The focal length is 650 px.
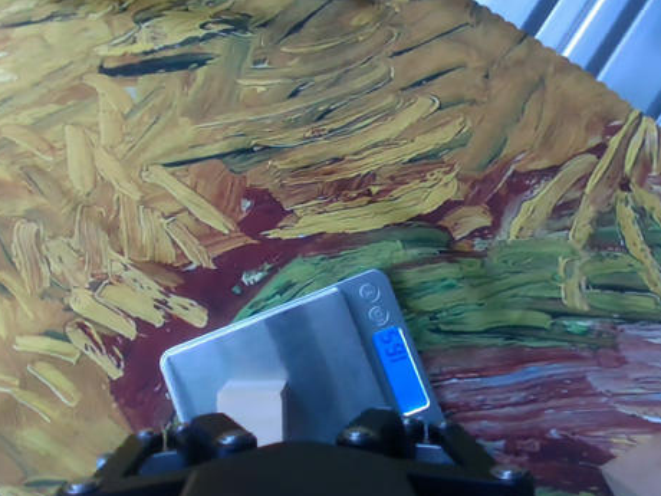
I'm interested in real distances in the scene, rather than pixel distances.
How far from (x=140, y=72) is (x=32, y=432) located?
0.660 ft

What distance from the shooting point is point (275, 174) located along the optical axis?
1.136ft

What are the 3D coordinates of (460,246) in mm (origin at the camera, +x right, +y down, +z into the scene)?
(68, -1, 345)

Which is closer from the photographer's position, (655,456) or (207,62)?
(655,456)

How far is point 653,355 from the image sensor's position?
1.117 ft

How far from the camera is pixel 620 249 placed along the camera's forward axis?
13.56 inches

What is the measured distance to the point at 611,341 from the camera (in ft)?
1.119

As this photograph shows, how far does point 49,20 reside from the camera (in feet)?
1.161

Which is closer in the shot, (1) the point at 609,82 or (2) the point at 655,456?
(2) the point at 655,456

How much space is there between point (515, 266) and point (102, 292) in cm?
21.9

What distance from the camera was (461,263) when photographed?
13.47 inches

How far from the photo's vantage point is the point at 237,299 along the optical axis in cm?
34.4

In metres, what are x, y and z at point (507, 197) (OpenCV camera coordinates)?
(0.094, -0.027, 0.346)

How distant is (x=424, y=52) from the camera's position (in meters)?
0.350

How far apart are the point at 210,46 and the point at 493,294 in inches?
7.93

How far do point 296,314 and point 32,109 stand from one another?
0.604 ft

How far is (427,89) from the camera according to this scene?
0.349 m

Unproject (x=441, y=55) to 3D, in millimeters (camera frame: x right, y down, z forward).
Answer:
(60, -103, 349)

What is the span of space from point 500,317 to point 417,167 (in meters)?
0.089

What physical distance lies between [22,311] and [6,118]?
0.348 ft
